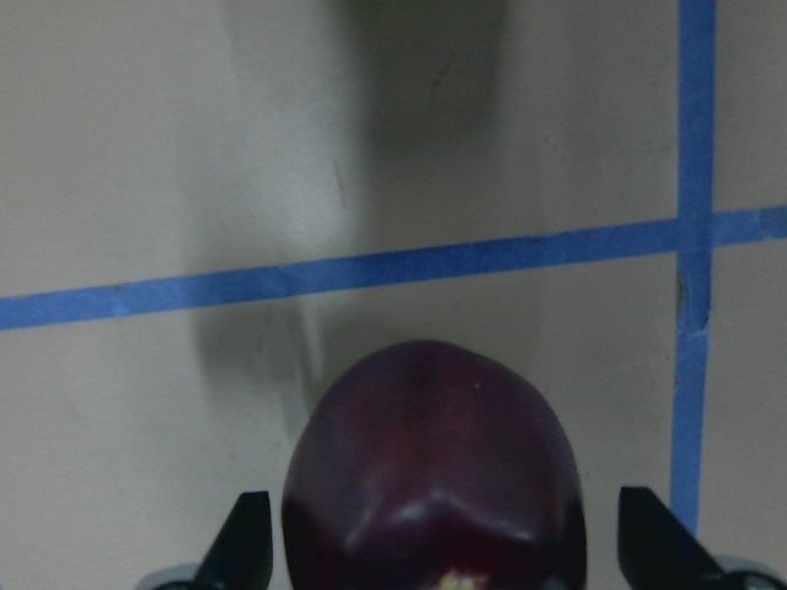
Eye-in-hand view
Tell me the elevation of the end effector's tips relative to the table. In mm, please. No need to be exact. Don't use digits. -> twenty-five millimetres
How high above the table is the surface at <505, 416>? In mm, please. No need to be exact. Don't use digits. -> twenty-nine millimetres
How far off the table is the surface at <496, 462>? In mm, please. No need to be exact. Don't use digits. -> forty-four millimetres
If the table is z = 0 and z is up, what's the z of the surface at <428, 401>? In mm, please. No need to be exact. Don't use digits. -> thirty-three millimetres
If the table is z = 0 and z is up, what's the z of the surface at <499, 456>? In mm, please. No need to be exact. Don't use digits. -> forty-three millimetres
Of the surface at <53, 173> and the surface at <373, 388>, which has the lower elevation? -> the surface at <53, 173>
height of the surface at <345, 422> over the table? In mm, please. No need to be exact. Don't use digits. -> thirty-one millimetres
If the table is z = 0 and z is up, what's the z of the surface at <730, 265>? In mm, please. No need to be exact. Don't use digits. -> zero millimetres
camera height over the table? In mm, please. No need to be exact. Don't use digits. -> one hundred sixty millimetres
